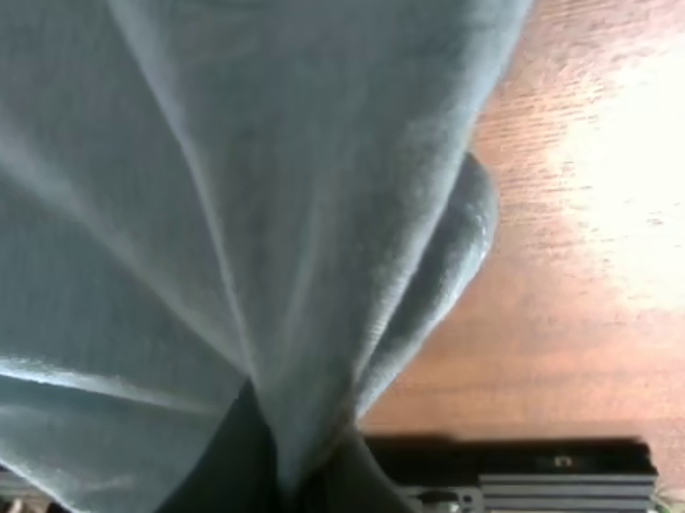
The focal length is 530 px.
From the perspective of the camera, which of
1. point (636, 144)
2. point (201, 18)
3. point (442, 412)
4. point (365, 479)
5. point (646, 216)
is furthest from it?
point (442, 412)

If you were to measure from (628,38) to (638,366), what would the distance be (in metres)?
0.18

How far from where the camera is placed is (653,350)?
28.8 cm

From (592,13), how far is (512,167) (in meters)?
0.06

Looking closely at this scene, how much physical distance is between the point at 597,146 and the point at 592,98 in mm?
21

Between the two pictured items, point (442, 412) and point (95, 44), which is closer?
point (95, 44)

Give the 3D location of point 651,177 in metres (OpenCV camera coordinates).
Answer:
(0.119, -0.031, 0.217)

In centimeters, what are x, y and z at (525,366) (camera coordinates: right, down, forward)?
(10.0, 6.1, 30.5)

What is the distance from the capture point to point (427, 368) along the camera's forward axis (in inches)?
12.36

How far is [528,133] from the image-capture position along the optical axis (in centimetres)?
20.7

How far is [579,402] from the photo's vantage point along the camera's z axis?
32.4cm

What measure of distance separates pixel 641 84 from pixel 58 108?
0.21m

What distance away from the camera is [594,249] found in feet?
0.80

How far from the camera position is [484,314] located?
0.913 feet

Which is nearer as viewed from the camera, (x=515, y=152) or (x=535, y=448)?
(x=515, y=152)

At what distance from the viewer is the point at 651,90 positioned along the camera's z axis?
0.19 metres

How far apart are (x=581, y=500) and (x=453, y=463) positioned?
8.2 centimetres

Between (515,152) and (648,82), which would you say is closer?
(648,82)

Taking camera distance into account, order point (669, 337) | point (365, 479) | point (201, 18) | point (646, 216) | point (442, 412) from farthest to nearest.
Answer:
point (442, 412) → point (669, 337) → point (646, 216) → point (201, 18) → point (365, 479)

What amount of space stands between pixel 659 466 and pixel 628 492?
3.3cm

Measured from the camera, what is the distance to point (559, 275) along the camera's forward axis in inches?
10.11

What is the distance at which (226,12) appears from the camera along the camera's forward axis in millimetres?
173

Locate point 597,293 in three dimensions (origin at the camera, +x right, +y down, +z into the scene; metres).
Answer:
(0.119, 0.017, 0.262)
